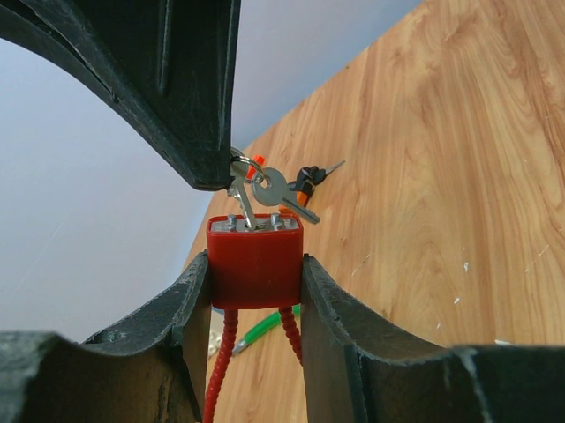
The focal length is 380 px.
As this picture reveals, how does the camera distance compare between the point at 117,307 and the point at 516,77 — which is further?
the point at 117,307

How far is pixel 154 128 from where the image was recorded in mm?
123

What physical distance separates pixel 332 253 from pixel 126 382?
36.7 cm

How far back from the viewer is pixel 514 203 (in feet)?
0.904

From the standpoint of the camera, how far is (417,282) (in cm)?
30.1

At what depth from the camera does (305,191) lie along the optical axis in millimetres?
506

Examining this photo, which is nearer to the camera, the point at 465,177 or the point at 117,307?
the point at 465,177

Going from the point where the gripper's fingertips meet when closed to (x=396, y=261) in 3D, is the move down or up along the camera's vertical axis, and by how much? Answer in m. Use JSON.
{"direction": "down", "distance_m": 0.024}

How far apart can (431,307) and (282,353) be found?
0.163m

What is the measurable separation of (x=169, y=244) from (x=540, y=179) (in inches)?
26.01

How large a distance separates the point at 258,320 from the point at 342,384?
15.38 inches

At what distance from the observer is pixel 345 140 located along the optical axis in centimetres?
52.8

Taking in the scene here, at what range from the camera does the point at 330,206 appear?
1.517 ft

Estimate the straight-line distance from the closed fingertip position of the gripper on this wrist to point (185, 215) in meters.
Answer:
0.710

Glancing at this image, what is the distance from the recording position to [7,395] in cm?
3.0

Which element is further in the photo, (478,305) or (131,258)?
(131,258)

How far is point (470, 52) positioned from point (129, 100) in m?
0.410

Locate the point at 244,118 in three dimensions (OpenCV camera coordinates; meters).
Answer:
(-0.090, -0.216, 0.885)

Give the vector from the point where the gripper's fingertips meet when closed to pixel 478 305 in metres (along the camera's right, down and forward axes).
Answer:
(0.136, 0.043, 0.104)

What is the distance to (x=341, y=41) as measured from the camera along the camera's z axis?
703mm

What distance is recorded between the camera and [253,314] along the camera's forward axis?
45.9 centimetres

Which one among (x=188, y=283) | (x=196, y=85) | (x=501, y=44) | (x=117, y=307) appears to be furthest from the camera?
(x=117, y=307)

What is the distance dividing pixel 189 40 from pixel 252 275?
0.084 meters

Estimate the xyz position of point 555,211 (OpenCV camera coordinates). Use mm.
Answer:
(174, 0, 250)

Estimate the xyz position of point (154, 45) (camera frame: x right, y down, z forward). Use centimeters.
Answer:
(-4.2, -5.5, 12.4)

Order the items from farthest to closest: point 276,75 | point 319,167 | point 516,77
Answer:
point 276,75
point 319,167
point 516,77

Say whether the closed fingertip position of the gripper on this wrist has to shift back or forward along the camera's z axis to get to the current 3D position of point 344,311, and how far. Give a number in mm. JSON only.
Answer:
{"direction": "back", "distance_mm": 59}
